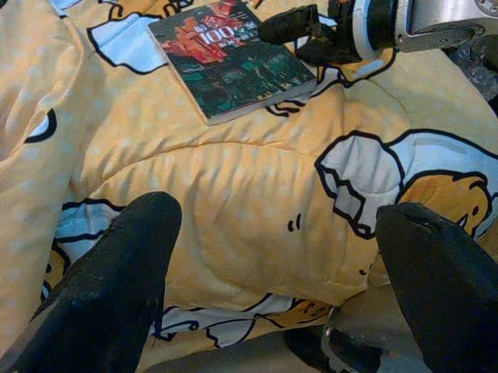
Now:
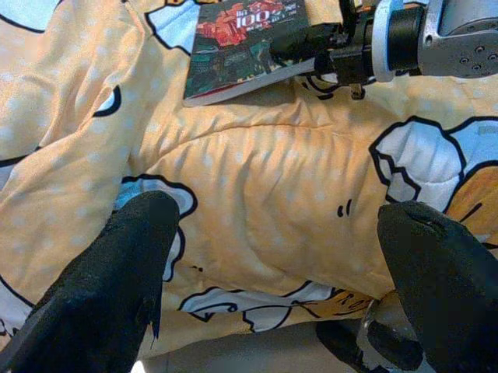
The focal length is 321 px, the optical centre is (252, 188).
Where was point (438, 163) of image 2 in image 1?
[380, 175]
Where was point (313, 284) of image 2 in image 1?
[273, 296]
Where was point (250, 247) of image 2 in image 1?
[204, 266]
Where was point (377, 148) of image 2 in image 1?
[322, 162]
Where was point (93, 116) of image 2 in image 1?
[26, 141]
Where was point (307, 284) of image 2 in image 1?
[268, 296]
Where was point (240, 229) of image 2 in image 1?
[192, 249]
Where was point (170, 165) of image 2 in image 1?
[114, 189]
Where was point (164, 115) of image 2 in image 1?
[107, 137]
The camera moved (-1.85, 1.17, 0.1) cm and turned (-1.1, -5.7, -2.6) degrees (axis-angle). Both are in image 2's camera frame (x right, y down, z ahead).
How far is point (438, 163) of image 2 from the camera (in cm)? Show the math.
In image 1: (380, 175)
Lens distortion: small
With the camera's turn undone = (380, 175) rotated by (1.1, 5.7, 2.6) degrees = (419, 175)
Parallax in x = 419 - 438 = -19 px
Pixels from centre = 419 - 252 = 167 px
Depth = (focal length * move right - pixels from centre * move ahead) / parallax = (321 * (-1.85) - 167 * 0.1) / (-19) = (-593.85 - 16.7) / (-19) = -610.55 / (-19) = 32.1 cm
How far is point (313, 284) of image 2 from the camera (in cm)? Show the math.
In image 1: (273, 296)
Lens distortion: small
With the camera's turn undone = (273, 296) rotated by (1.1, 5.7, 2.6) degrees = (300, 292)
Parallax in x = 300 - 313 = -13 px
Pixels from centre = 300 - 252 = 48 px
Depth = (focal length * move right - pixels from centre * move ahead) / parallax = (321 * (-1.85) - 48 * 0.1) / (-13) = (-593.85 - 4.8) / (-13) = -598.65 / (-13) = 46.0 cm
